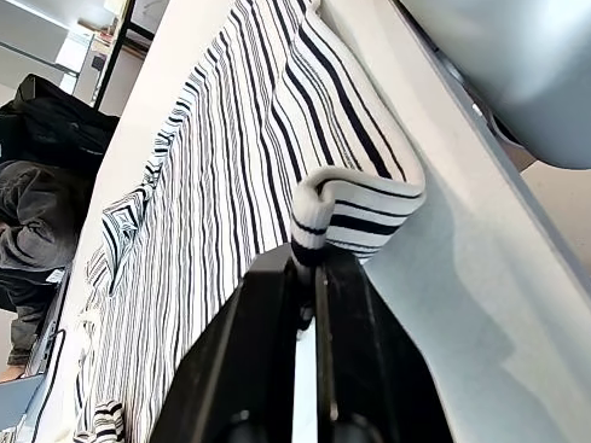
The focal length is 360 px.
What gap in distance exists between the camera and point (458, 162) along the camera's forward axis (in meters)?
0.11

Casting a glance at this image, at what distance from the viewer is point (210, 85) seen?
365mm

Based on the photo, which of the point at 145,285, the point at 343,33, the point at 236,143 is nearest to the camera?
the point at 343,33

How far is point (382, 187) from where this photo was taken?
0.323ft

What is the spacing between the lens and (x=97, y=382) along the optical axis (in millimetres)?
360

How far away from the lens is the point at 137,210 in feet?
1.40

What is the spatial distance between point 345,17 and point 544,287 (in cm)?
15.7

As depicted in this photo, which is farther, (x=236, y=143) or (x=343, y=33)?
(x=236, y=143)

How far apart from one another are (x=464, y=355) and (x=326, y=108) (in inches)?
4.55

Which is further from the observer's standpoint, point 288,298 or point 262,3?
point 262,3

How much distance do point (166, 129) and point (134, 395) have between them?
0.943 feet

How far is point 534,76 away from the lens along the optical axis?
0.369 feet

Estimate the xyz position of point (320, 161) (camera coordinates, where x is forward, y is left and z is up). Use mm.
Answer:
(155, -11, 25)

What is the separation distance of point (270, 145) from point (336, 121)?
60mm

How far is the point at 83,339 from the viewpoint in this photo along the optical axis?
1.598ft

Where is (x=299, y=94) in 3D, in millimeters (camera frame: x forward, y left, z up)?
(189, -2, 64)

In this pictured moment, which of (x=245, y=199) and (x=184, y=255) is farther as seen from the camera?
(x=184, y=255)

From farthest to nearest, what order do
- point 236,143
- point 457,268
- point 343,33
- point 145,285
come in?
point 145,285
point 236,143
point 343,33
point 457,268

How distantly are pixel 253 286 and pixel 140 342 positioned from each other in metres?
0.26

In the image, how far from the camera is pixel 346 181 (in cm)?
9.2

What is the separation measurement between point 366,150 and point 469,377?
8.2 cm

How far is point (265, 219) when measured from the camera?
0.19 m

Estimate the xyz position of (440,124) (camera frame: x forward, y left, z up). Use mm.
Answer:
(120, -48, 32)
